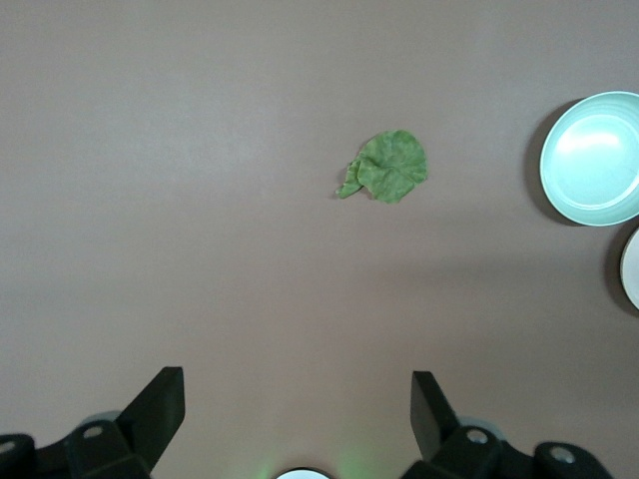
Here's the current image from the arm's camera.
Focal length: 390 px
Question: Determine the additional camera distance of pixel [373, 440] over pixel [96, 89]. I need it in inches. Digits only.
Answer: 4.0

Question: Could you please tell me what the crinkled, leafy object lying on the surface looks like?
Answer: It looks like a piece of lettuce or a similar leaf.

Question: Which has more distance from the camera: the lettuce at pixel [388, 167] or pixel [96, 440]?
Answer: lettuce at pixel [388, 167]

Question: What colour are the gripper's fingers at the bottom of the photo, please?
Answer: Black

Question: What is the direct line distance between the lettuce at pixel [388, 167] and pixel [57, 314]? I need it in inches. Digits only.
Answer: 24.5

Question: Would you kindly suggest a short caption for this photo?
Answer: Robot gripper above a sparse tabletop

